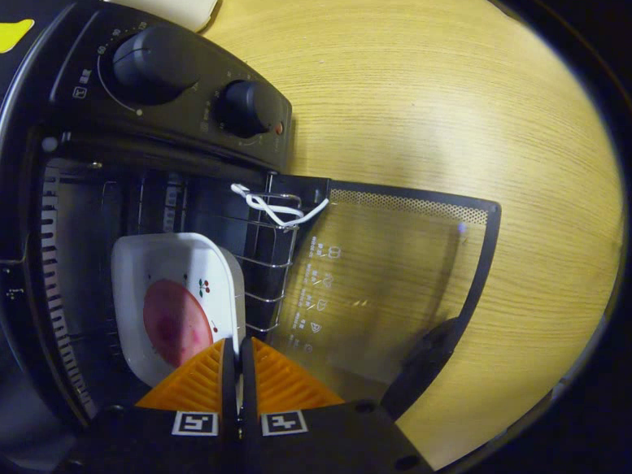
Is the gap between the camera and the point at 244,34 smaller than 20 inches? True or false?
true
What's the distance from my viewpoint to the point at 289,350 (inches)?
9.2
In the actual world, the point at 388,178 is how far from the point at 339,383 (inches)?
8.2
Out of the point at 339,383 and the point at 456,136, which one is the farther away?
point at 339,383
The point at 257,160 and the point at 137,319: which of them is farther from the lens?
point at 137,319
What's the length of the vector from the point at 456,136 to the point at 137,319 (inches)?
12.4
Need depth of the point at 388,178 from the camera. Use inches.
7.8
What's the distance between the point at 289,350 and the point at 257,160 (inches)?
7.6
